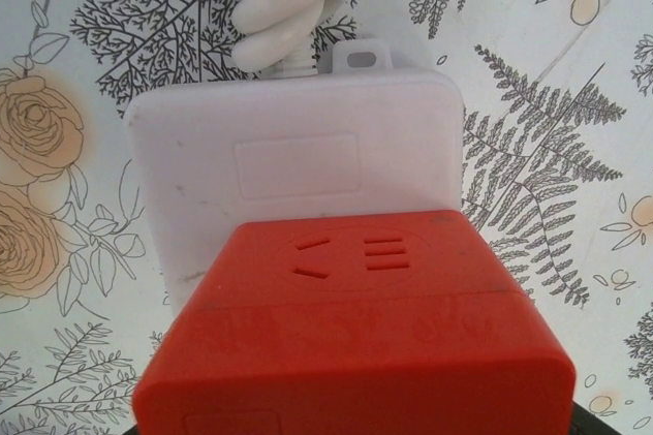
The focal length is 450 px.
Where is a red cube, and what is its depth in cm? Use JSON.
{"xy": [359, 374], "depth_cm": 5.9}
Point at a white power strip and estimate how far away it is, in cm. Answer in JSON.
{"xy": [329, 145], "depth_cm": 9.8}
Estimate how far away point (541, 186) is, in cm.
14.0
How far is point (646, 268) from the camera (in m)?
0.154
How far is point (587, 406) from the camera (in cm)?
17.7
